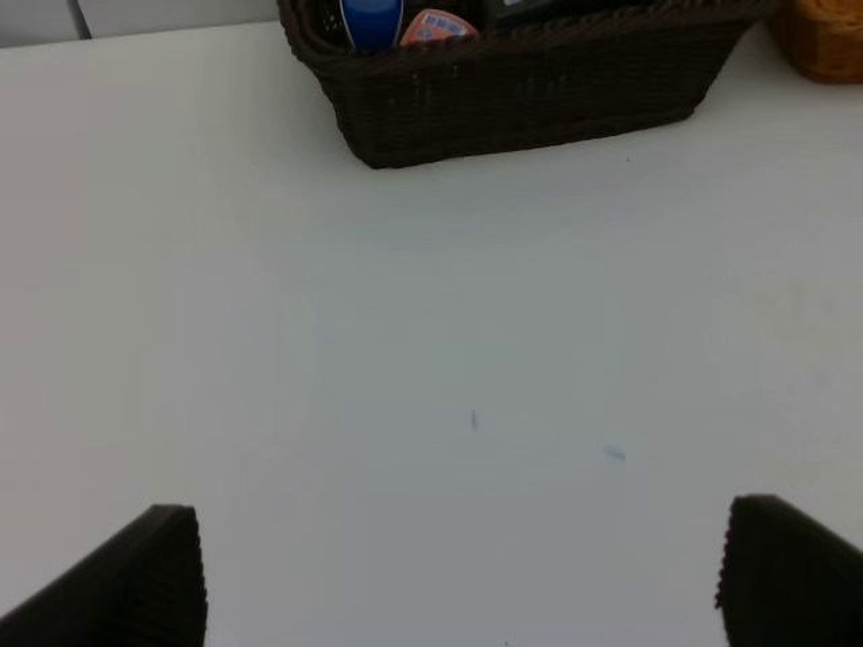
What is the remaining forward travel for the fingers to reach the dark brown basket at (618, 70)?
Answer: 38.0 centimeters
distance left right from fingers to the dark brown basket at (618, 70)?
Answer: 10.0 centimeters to the right
